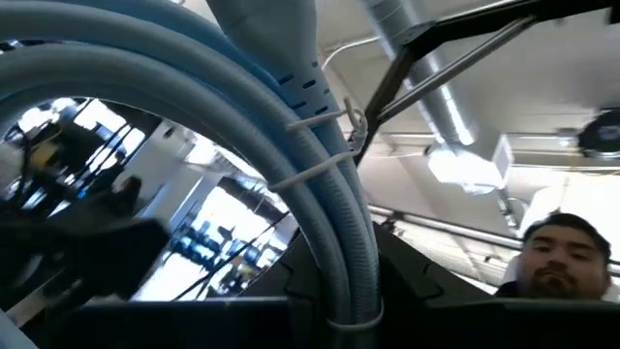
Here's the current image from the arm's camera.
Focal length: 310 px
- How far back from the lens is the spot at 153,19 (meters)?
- 0.072 m
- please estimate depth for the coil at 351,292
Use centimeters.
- 7.7 cm
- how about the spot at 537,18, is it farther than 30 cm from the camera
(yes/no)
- Yes
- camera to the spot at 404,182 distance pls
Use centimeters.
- 275.1 cm
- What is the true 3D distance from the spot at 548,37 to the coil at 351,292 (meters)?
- 1.713 m
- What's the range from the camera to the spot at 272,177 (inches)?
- 2.9 in
